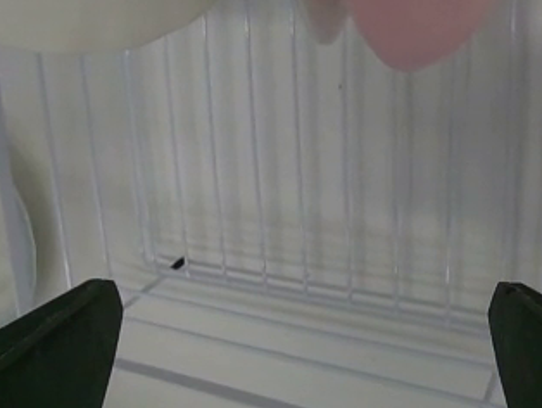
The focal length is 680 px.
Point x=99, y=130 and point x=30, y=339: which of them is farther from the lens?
Point x=99, y=130.
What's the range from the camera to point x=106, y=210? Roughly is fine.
52 cm.
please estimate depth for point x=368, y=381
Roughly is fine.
44 cm.
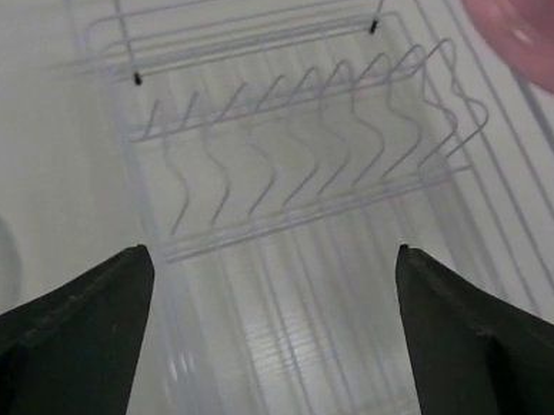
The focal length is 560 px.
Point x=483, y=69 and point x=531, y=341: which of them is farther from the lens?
Point x=483, y=69.
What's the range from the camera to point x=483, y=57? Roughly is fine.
55 cm.
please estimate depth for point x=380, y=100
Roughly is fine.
52 cm.
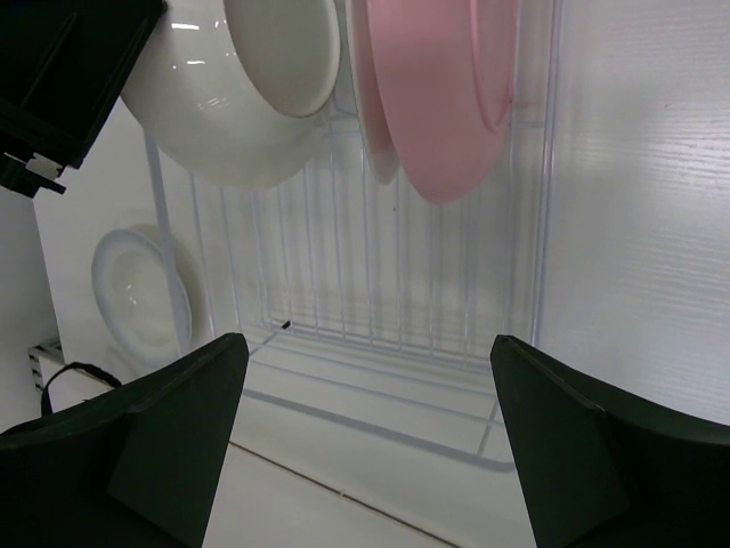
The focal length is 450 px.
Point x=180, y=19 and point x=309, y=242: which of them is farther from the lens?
Point x=309, y=242.
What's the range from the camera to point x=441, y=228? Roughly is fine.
38 cm.
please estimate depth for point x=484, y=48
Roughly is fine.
18 cm.
